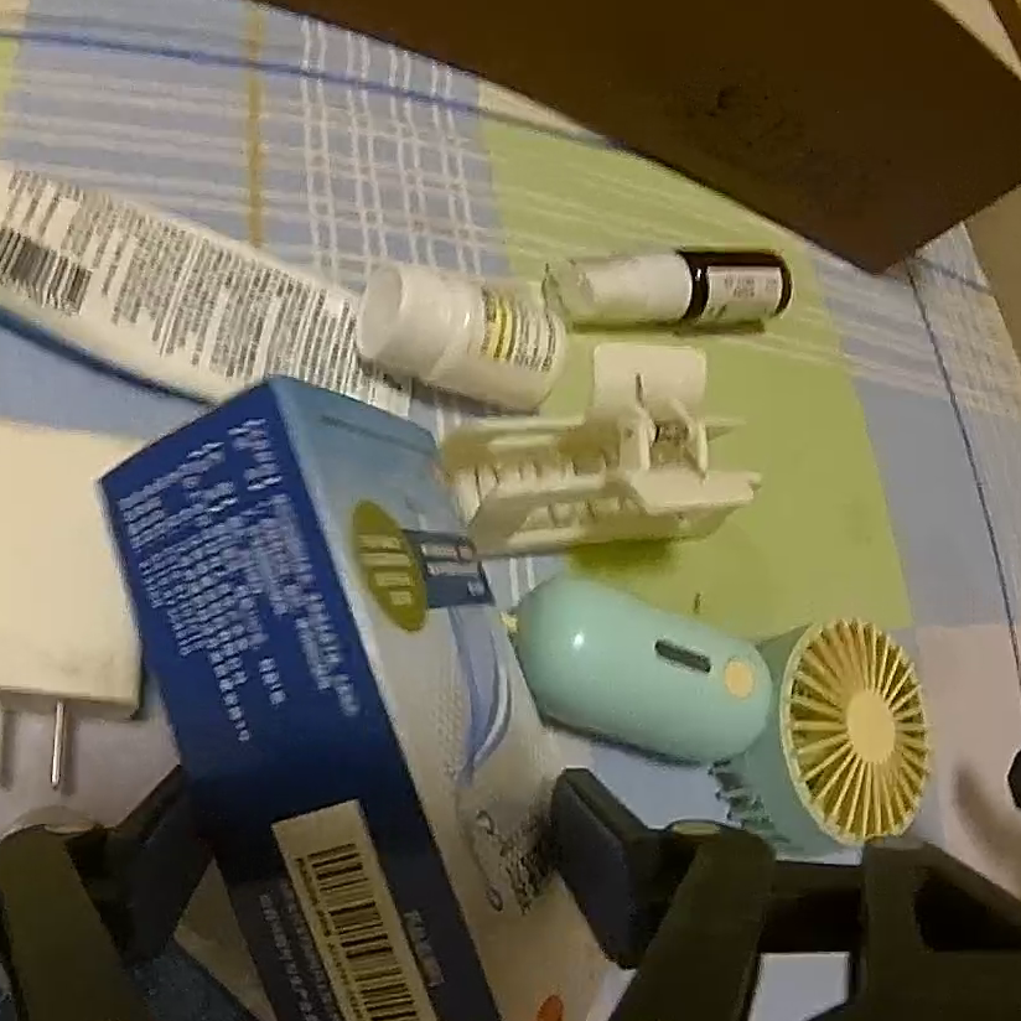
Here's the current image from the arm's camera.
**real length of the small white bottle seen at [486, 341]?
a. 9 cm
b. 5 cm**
b

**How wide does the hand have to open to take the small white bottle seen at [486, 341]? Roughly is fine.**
3 cm

